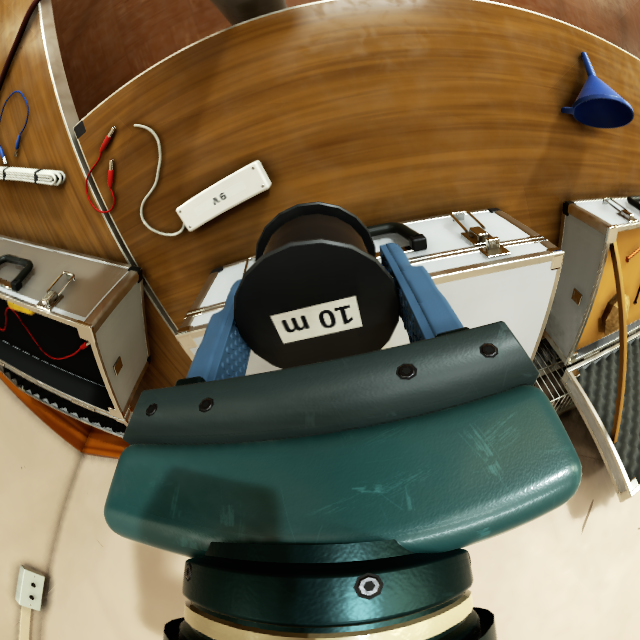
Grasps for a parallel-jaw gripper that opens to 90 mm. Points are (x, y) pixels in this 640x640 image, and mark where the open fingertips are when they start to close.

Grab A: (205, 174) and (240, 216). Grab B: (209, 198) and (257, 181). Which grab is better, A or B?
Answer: A

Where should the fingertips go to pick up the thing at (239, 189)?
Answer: [[212, 175], [234, 213]]

